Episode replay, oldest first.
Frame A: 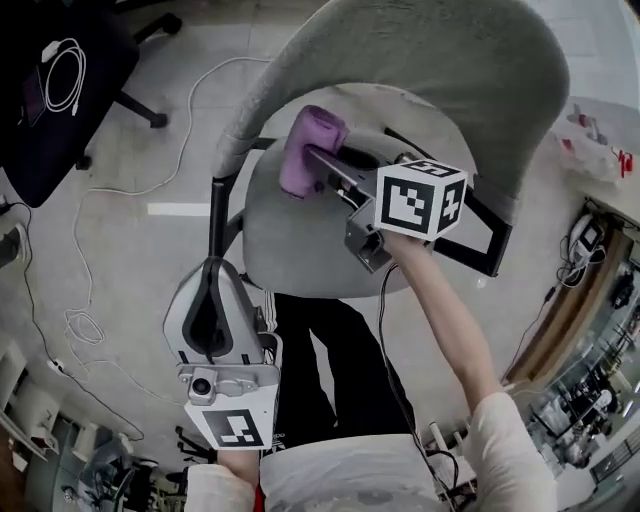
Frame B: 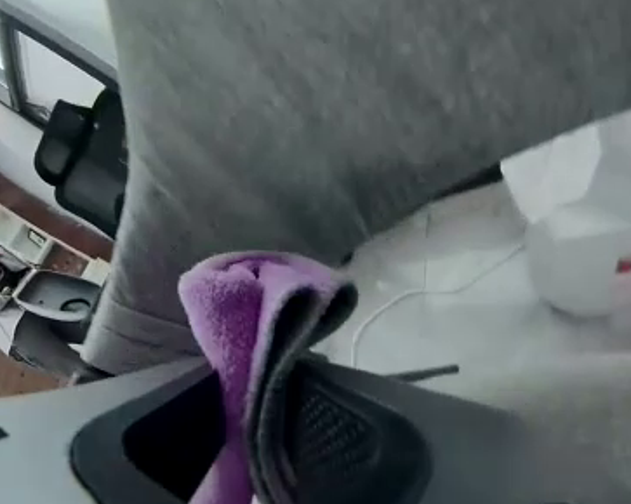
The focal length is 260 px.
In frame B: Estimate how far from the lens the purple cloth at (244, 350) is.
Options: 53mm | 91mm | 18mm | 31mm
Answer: 91mm
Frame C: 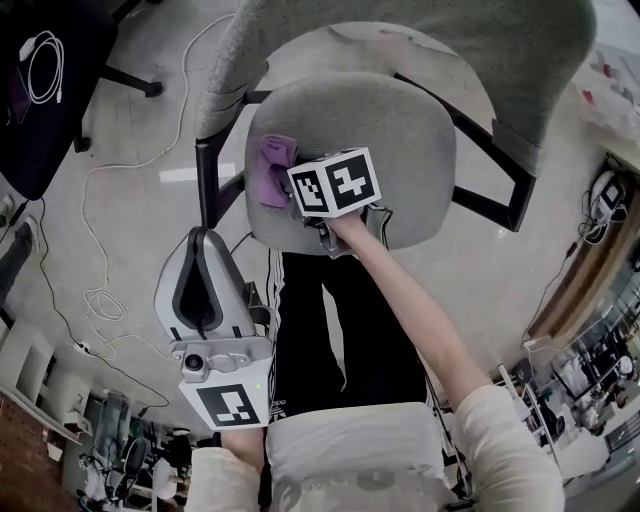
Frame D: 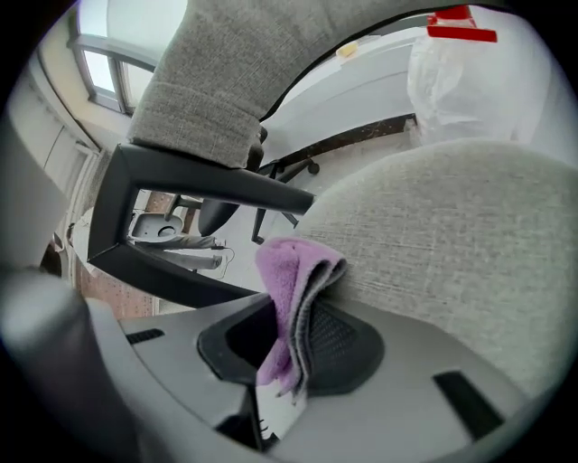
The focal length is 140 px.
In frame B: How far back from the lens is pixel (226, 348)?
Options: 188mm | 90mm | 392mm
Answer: 90mm
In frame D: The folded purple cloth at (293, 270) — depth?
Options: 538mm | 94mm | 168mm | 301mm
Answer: 94mm
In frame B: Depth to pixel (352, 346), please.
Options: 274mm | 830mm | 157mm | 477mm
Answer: 830mm
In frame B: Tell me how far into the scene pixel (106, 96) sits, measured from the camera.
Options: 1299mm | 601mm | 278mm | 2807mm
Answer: 601mm
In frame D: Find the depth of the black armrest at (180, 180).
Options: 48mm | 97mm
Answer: 97mm
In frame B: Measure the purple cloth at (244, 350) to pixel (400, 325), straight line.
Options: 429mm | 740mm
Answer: 740mm
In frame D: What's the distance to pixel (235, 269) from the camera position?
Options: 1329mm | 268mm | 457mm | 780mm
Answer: 1329mm
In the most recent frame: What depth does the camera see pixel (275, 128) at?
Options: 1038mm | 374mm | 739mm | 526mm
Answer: 739mm
